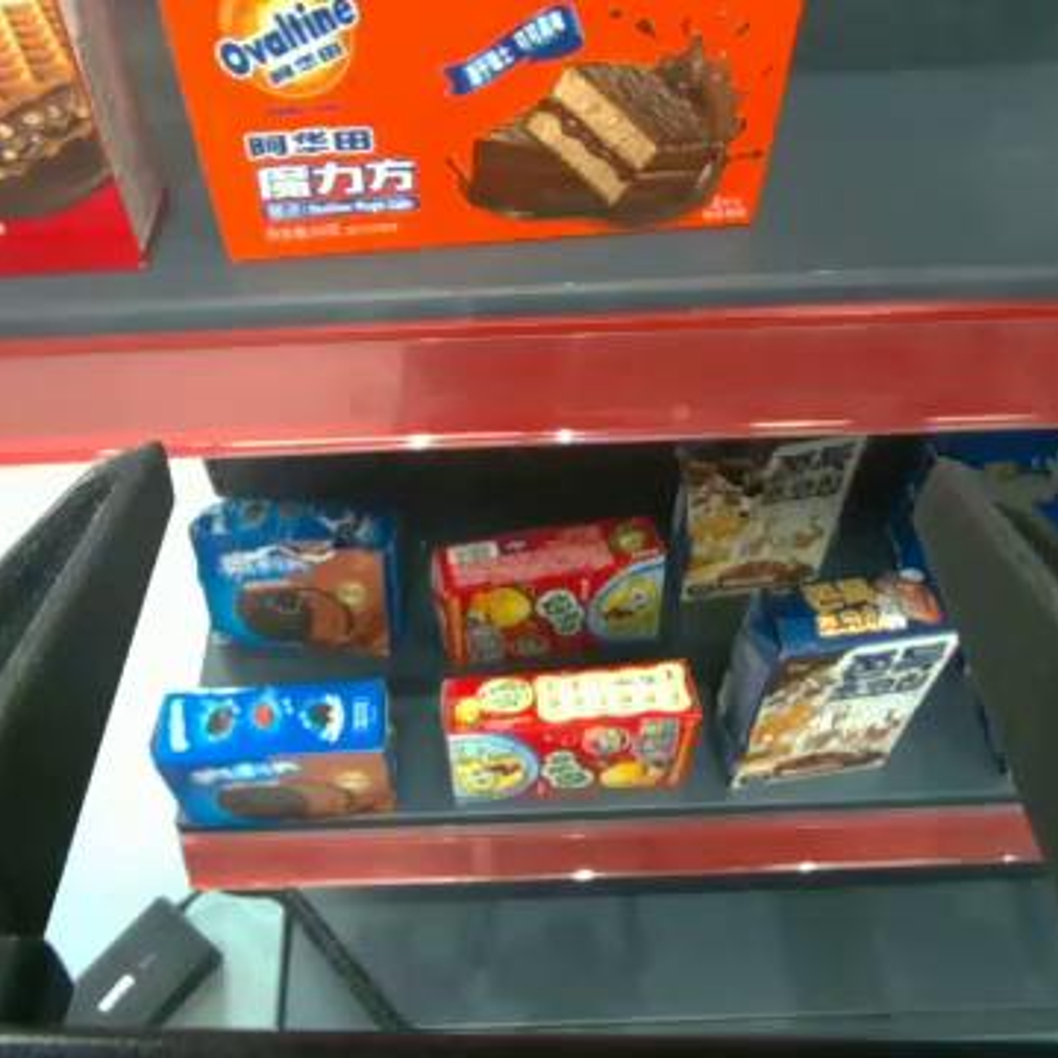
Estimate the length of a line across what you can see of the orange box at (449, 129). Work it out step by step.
Physical size ≈ 15.8 cm
Edge pixels: (195, 129), (774, 129)
Size in the image = 774 - 195 = 579 px
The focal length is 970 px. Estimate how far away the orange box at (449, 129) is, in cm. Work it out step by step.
Distance from the camera = focal length * physical size / size in the image = 970 * 15.8 / 579 = 26.5 cm
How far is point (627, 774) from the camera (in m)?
0.60
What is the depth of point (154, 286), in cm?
27.5
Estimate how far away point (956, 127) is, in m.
0.34
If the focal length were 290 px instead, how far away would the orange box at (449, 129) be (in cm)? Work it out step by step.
Distance from the camera = focal length * physical size / size in the image = 290 * 15.8 / 579 = 7.9 cm
